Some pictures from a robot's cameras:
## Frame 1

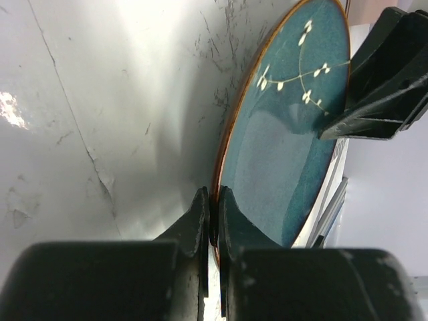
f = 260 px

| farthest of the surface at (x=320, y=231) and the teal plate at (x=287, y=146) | the surface at (x=320, y=231) |
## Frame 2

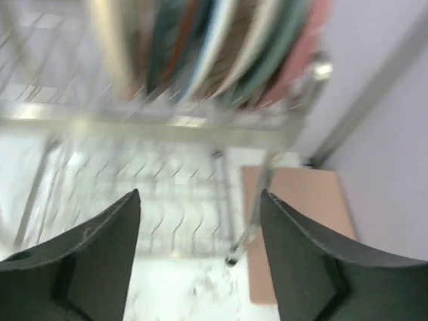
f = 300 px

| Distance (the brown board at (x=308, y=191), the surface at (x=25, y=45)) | 63.1 cm |
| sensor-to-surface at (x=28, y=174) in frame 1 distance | 8.3 cm |
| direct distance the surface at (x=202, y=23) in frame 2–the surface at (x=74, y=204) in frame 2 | 49.0 cm |
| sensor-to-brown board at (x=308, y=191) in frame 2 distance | 70.3 cm |
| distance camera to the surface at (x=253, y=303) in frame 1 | 3.1 cm |
